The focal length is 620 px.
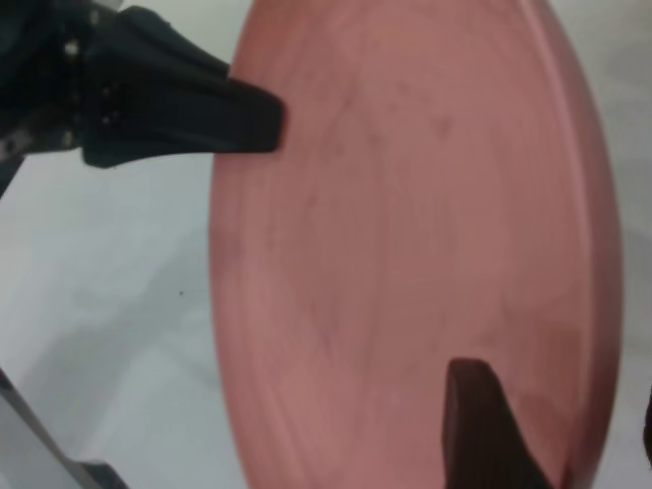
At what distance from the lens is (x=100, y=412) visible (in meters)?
0.511

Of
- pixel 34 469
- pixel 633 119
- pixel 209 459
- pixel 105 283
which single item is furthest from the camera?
pixel 105 283

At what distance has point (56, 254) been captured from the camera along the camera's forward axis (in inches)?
26.03

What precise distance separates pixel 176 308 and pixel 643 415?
0.348m

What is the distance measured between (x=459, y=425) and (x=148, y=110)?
0.664 feet

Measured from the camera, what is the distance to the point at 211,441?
0.428 m

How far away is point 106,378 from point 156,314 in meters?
0.069

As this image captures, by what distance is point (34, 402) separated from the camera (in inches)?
22.54

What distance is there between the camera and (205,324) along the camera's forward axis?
1.580 feet

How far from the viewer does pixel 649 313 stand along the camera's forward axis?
0.987ft

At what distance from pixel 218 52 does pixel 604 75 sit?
1.282ft

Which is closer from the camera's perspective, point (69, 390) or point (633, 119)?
point (633, 119)

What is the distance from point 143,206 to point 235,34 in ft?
0.646

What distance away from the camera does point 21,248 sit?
0.713 meters

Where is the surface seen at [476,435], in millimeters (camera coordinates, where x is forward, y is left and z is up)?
(95, -24, -28)

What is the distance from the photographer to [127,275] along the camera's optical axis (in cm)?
56.9

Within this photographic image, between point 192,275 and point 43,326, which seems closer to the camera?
point 192,275

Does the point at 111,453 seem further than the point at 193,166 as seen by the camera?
No

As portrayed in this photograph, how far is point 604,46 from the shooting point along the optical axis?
376mm

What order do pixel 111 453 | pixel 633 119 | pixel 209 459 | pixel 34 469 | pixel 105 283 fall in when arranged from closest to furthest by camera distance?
pixel 633 119, pixel 209 459, pixel 111 453, pixel 34 469, pixel 105 283

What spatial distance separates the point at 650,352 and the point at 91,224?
0.532 m

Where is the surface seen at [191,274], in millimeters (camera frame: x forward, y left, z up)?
(516, 108, -21)

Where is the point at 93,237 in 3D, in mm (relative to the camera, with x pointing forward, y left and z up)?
(633, 231, 12)
